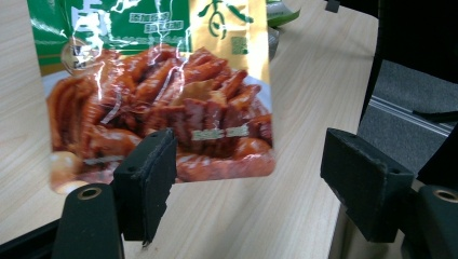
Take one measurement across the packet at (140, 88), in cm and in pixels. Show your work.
Physical size ≈ 15.5 cm
Edge pixels: (47, 96), (268, 78)
Size in pixels = √((268 − 47)² + (96 − 78)²) = 222 px
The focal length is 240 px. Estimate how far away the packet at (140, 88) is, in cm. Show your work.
Depth = focal length × physical size ÷ size in pixels = 240 × 15.5 ÷ 222 = 16.8 cm
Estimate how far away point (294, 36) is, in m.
0.324
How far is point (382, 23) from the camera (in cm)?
31.9
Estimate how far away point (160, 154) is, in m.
0.081
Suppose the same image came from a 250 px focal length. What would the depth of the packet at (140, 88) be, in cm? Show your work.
Depth = focal length × physical size ÷ size in pixels = 250 × 15.5 ÷ 222 = 17.5 cm
